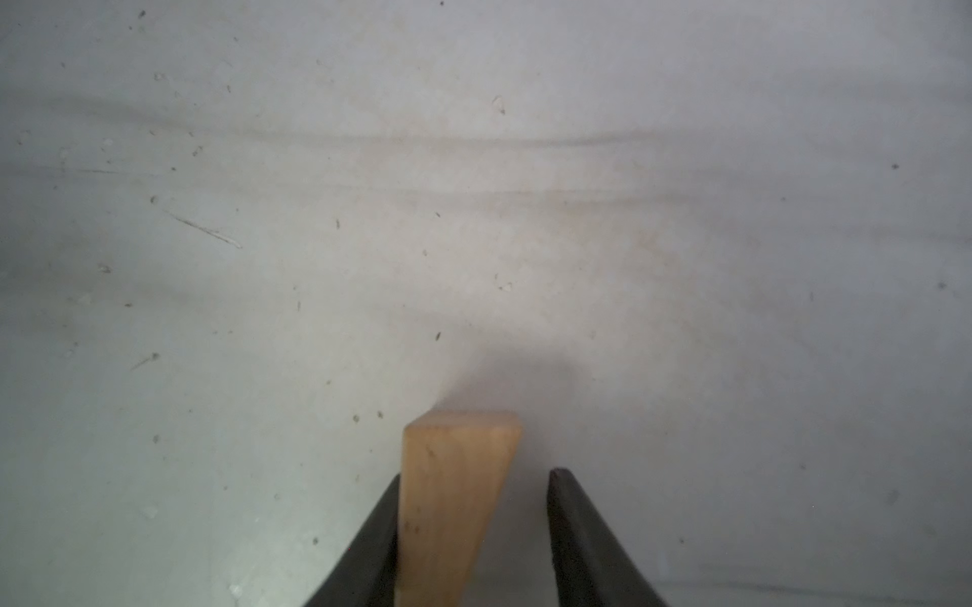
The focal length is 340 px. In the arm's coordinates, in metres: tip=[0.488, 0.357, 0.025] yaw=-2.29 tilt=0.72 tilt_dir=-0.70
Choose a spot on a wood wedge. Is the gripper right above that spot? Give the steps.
Wood wedge: at (452, 514)
Going straight down, the gripper lands at: (482, 492)
Error right in the picture ~ -0.006 m
Error up in the picture ~ 0.003 m
Picture right, in the arm's axes = (cos(yaw), sin(yaw)) = (cos(-2.29), sin(-2.29)) = (-0.659, -0.752)
Picture up, in the arm's axes = (-sin(yaw), cos(yaw)) = (0.752, -0.659)
Move = error right * picture right + error up * picture up = -0.006 * (-0.659, -0.752) + 0.003 * (0.752, -0.659) = (0.006, 0.003) m
Target = tip + move = (0.488, 0.357) + (0.006, 0.003) = (0.494, 0.360) m
Distance to move = sqrt(0.006**2 + 0.003**2) = 0.007 m
Lined up (within 0.02 m)? 0.007 < 0.02, so yes
